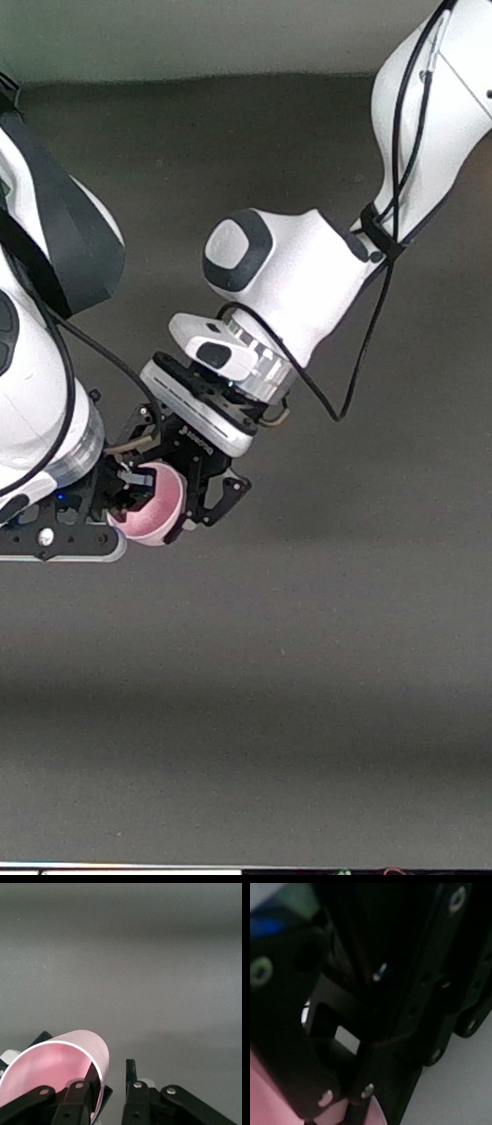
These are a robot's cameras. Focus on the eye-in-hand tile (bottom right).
<question>Measure the straight-line distance from the point at x=467, y=1112 to the point at x=282, y=1006. (Unit: inches)</question>
<answer>20 in</answer>
<question>Estimate the distance from the camera to the point at x=432, y=929. (Unit: inches)</question>
<answer>4 in</answer>
<question>Determine whether the point at x=265, y=995 is positioned farther from the camera than the point at x=477, y=1097. Return a boolean.</question>
<answer>false</answer>
<question>what is distance between the point at x=410, y=1023 and the point at x=432, y=929
(Unit: inches)</question>
<answer>1 in</answer>
<question>depth of the point at x=467, y=1112
(Unit: inches)</question>
<answer>22 in</answer>
